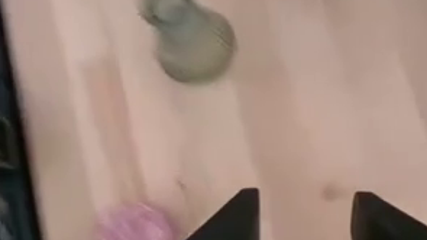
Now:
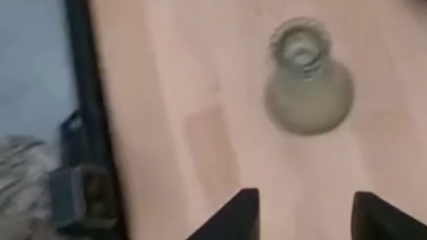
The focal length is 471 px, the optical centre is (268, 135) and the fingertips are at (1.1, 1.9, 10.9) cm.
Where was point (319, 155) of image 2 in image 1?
[201, 102]
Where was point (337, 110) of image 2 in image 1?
[218, 62]
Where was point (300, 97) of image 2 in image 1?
[179, 49]
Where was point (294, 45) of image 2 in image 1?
[163, 1]
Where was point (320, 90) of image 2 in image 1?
[198, 42]
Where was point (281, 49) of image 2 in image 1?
[151, 5]
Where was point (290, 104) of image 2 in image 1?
[172, 55]
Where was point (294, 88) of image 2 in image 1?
[172, 41]
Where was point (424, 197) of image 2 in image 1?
[292, 139]
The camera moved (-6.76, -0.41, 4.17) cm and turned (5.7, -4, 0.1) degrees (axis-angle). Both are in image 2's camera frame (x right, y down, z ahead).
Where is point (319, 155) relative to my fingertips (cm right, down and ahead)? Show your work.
Match in image 1: (201, 102)
Lens distortion: small
Corrected for the turn = (201, 102) rotated by (-5.7, 4, -0.1) degrees = (234, 149)
Disparity in x = 234 - 319 = -85 px
Pixels from centre = 234 - 268 = -34 px
Depth = (focal length · move right - pixels from centre · move ahead) / disparity = (471 · (-6.76) - (-34) · 4.17) / (-85) = (-3183.96 - (-141.78)) / (-85) = -3042.18 / (-85) = 35.8 cm
Right of the camera = (x - centre x) · depth / focal length = (319 - 268) · 35.8 / 471 = 3.9 cm
Down from the camera = (y - centre y) · depth / focal length = (155 - 135) · 35.8 / 471 = 1.5 cm
Offset = (right, down, depth) - fingertips = (3.9, 1.5, 35.8) - (1.1, 1.9, 10.9) = (2.8, -0.4, 24.9) cm
Would the fingertips close on that exact spot? no
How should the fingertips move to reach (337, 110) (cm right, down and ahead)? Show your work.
Match in image 1: (218, 62)
Lens distortion: small
Corrected for the turn = (218, 62) rotated by (-5.7, 4, -0.1) degrees = (251, 110)
Disparity in x = 251 - 337 = -86 px
Pixels from centre = 251 - 268 = -17 px
Depth = (focal length · move right - pixels from centre · move ahead) / disparity = (471 · (-6.76) - (-17) · 4.17) / (-86) = (-3183.96 - (-70.89)) / (-86) = -3113.07 / (-86) = 36.2 cm
Right of the camera = (x - centre x) · depth / focal length = (337 - 268) · 36.2 / 471 = 5.3 cm
Down from the camera = (y - centre y) · depth / focal length = (110 - 135) · 36.2 / 471 = -1.9 cm
Offset = (right, down, depth) - fingertips = (5.3, -1.9, 36.2) - (1.1, 1.9, 10.9) = (4.2, -3.8, 25.3) cm
Would the fingertips close on that exact spot? no
